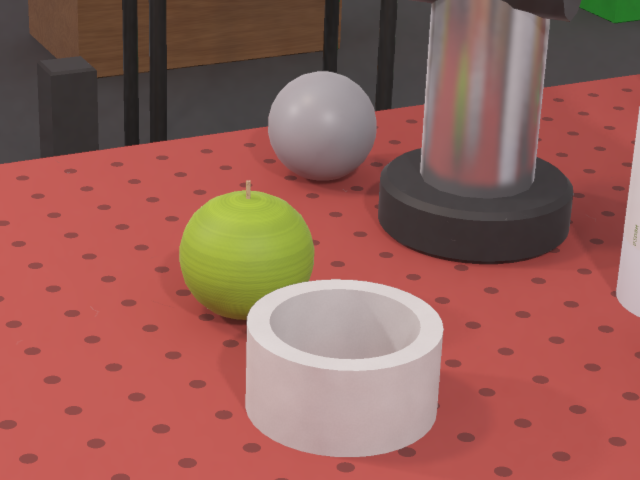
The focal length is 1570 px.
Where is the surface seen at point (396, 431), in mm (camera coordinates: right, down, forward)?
(37, 93, 764)

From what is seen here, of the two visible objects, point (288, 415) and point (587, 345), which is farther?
point (587, 345)

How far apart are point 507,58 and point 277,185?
0.681 ft

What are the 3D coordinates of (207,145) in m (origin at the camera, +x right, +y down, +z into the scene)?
(-0.082, -0.068, 1.135)

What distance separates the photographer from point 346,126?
103.9 centimetres

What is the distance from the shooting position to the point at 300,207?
1.04 meters

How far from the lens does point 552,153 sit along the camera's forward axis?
1146 millimetres

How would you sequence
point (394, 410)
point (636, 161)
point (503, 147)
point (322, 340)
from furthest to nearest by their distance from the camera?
point (503, 147) > point (636, 161) > point (322, 340) > point (394, 410)

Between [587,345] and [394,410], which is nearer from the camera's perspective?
[394,410]

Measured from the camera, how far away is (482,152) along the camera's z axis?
3.153 feet

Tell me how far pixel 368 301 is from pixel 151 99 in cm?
175.4

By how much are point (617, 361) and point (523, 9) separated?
0.709ft

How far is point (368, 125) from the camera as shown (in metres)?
1.05

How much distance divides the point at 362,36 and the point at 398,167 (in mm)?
2797

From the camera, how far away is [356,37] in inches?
148.31

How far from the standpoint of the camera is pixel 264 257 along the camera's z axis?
84.8 centimetres

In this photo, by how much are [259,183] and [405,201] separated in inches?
5.49

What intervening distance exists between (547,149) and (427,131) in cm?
19.8

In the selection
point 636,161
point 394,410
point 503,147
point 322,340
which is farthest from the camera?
point 503,147

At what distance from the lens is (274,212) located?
2.829 ft

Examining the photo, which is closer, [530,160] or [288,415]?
[288,415]

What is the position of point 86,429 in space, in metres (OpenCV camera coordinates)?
(-0.116, 0.094, 0.776)

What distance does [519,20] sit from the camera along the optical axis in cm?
92.9
